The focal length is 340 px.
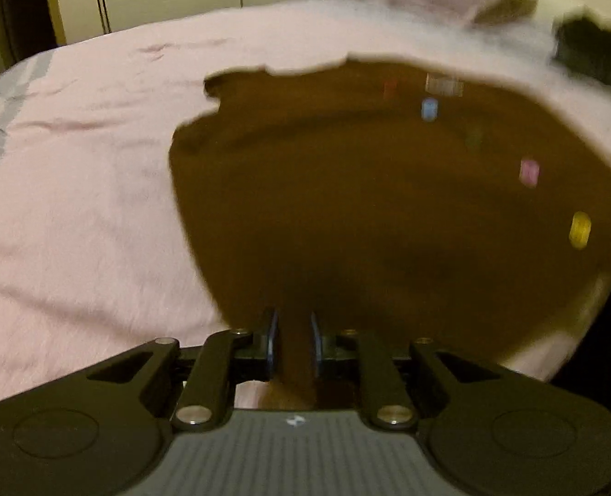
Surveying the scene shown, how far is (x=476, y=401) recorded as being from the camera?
64mm

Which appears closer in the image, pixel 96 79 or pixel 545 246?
pixel 545 246

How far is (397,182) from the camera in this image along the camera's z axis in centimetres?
23.7

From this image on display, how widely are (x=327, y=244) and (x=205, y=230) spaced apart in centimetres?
8.2

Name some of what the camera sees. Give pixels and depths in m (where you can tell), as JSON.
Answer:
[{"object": "brown knitted cardigan", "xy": [370, 197], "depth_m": 0.227}, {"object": "pink bedspread", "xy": [72, 197], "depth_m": 0.264}, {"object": "dark garment", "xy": [609, 60]}]

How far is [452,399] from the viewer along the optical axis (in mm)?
66

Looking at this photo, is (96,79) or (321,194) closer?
(321,194)

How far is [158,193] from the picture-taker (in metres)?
0.258

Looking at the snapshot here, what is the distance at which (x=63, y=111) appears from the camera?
435mm

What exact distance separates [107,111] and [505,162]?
50.9cm

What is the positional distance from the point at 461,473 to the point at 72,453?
2.84 inches

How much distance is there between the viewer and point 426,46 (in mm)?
597

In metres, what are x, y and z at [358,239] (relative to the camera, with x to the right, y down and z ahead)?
(0.032, -0.005, 0.207)

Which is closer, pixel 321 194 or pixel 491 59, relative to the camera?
pixel 321 194

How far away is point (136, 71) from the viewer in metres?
0.531

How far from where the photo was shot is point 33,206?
260 millimetres

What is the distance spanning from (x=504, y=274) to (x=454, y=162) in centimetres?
10.7

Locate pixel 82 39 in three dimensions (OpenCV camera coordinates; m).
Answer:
(-1.137, -1.064, 1.235)
